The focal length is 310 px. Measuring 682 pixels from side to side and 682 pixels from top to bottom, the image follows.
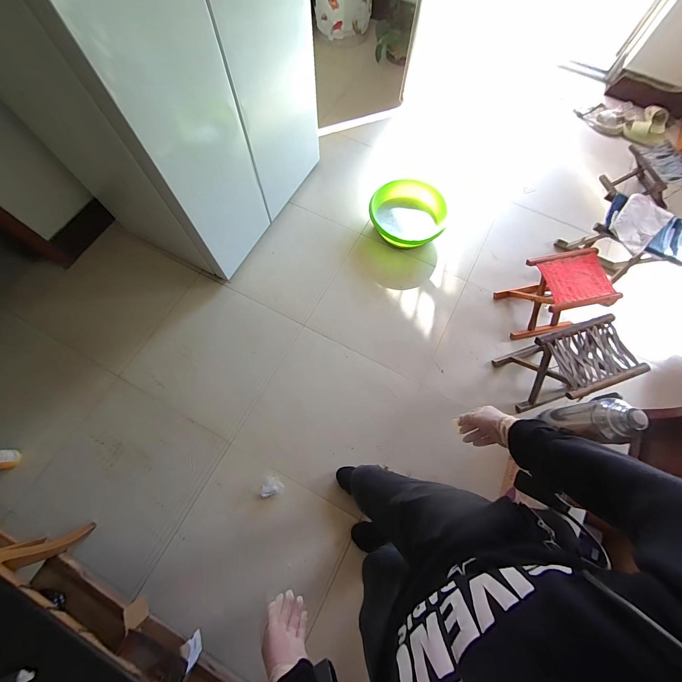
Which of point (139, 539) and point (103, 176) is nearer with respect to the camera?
point (139, 539)

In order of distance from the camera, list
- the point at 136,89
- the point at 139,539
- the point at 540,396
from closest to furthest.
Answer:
the point at 139,539
the point at 540,396
the point at 136,89

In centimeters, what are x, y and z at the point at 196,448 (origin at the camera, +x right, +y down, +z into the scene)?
(-62.5, 46.3, 131.6)

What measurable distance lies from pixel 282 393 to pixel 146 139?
6.055ft

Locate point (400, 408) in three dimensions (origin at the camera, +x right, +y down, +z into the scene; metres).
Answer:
(0.271, 0.307, 1.386)

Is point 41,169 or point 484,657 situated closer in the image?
point 484,657

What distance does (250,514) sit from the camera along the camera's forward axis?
120.5cm

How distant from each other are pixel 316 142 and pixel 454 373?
1463 millimetres

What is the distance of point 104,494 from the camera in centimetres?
124.0

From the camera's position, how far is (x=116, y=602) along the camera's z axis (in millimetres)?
1086

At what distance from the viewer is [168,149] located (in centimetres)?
196.9

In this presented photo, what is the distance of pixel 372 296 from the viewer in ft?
5.143

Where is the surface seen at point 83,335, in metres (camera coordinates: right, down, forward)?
(-1.273, -0.026, 1.511)

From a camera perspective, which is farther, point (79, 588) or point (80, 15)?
point (80, 15)

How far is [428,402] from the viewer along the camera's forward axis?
1375 millimetres

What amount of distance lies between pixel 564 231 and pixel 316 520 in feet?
6.476

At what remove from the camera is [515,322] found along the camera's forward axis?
1519 mm

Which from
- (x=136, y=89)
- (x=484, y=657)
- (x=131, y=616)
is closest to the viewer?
(x=484, y=657)

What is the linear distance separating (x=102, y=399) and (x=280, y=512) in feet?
3.062

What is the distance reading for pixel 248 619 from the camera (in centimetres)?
105.7

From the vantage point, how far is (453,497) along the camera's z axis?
50.2 cm

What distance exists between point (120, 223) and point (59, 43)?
45.34 inches

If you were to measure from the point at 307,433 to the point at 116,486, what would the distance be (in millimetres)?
810
